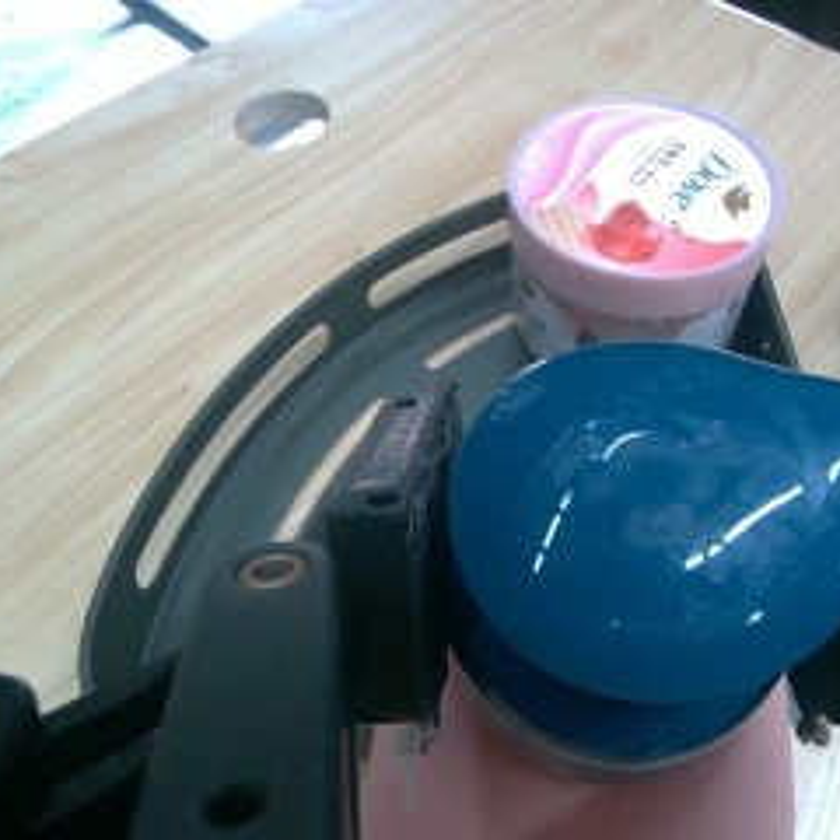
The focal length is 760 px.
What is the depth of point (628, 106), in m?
0.29
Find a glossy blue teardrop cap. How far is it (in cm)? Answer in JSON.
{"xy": [698, 491], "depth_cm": 7.2}
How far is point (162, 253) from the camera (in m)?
0.34
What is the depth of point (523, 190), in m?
0.26
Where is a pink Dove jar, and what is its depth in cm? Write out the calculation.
Position in the image: (642, 183)
Edges: (509, 233), (778, 217)
Size in the image = √((778 - 509)² + (233 - 217)²) = 269 px
Physical size ≈ 9.2 cm
Depth = focal length · physical size / size in the image = 760 · 9.2 / 269 = 26.0 cm
